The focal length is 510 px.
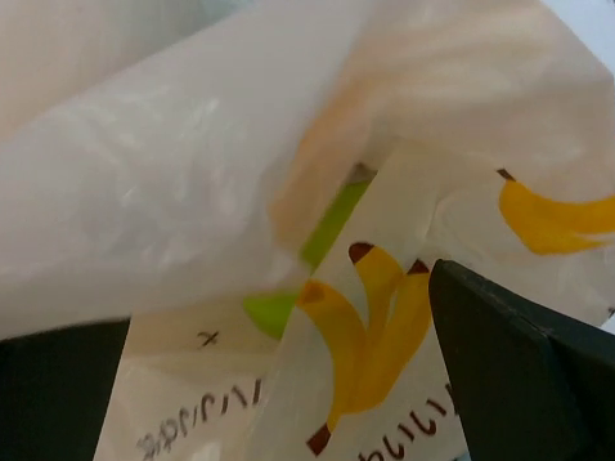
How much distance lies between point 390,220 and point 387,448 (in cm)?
7.9

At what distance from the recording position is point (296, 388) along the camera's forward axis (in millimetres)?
172

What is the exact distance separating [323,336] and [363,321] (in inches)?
0.58

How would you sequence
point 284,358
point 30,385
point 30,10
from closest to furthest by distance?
point 30,385, point 284,358, point 30,10

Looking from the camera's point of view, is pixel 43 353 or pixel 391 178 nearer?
pixel 43 353

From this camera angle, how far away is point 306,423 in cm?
17.3

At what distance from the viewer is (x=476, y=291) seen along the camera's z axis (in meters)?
0.117

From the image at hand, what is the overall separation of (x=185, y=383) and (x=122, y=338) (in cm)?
6.0

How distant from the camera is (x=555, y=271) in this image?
190 millimetres

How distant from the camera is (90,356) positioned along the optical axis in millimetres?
117

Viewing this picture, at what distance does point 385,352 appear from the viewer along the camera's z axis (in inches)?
6.99

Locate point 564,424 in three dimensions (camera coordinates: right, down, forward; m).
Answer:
(0.039, 0.030, 0.081)

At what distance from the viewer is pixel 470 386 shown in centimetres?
12.1

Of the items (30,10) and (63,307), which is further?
(30,10)

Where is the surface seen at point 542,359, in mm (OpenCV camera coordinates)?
(39, 21, 87)

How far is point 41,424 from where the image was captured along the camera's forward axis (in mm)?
95

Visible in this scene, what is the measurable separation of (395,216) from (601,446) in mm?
114
